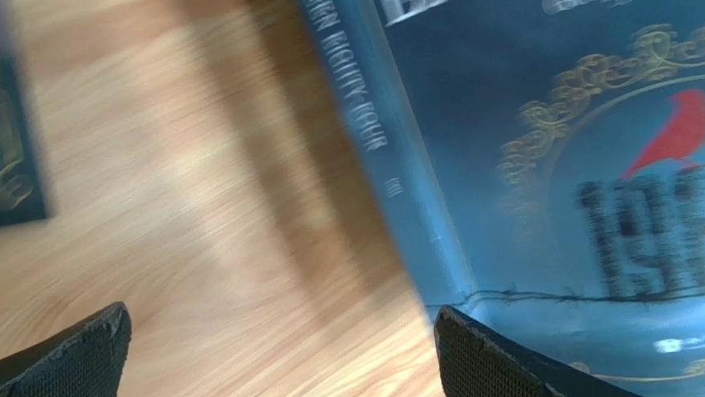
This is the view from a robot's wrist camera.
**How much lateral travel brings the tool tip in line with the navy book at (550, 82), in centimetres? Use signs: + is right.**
+8.5

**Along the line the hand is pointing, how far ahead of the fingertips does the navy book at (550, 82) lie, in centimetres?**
6.6

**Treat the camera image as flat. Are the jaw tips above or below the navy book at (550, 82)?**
below

